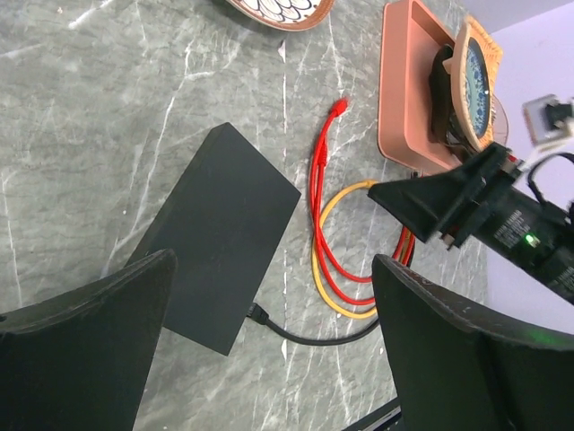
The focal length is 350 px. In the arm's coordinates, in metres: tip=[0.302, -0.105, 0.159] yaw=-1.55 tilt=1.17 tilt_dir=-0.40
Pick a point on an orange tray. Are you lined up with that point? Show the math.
Orange tray: pixel (415, 153)
Spot straight below the gripper: (140, 258)
Offset right in the image ≈ 0.343 m
Offset up in the image ≈ 0.145 m
Image right, in the arm's axes = (cos(yaw), sin(yaw)) = (cos(-1.55), sin(-1.55)) = (0.021, -1.000)
Image up, in the arm's axes = (-sin(yaw), cos(yaw)) = (1.000, 0.021)
Move = offset right · image right + offset up · image up = 0.343 · (0.021, -1.000) + 0.145 · (1.000, 0.021) = (0.152, -0.340) m
Target = tip + move = (0.302, -0.105) + (0.152, -0.340) = (0.454, -0.445) m
Length of the move = √(0.152² + (-0.340)²) = 0.372 m
Lined up (within 0.02 m)? 0.372 ≥ 0.02, so no
